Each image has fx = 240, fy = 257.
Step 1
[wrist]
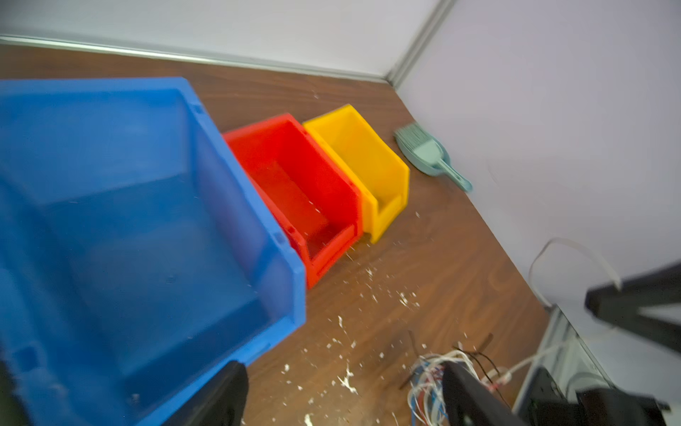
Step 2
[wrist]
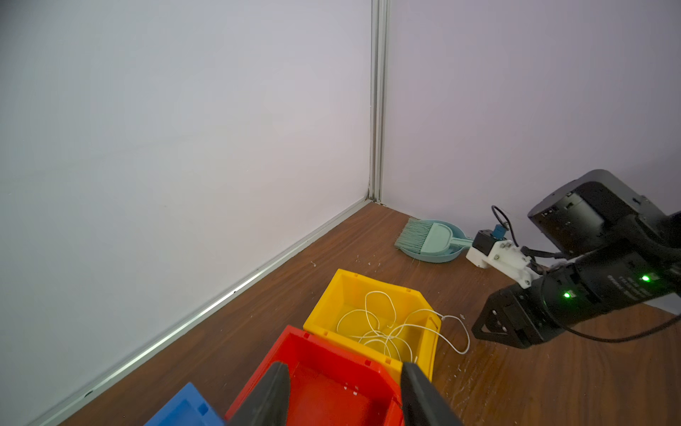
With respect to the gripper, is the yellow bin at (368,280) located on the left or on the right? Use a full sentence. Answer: Relative to my fingers, the yellow bin at (368,280) is on my right.
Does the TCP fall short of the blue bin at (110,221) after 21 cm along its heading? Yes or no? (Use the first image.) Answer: no
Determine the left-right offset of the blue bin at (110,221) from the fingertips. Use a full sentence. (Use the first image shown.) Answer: Taken left-right from the claw, the blue bin at (110,221) is located 23.9 cm to the left.
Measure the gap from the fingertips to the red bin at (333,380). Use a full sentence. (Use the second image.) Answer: Measured at the fingertips, my distance to the red bin at (333,380) is 29.5 cm.
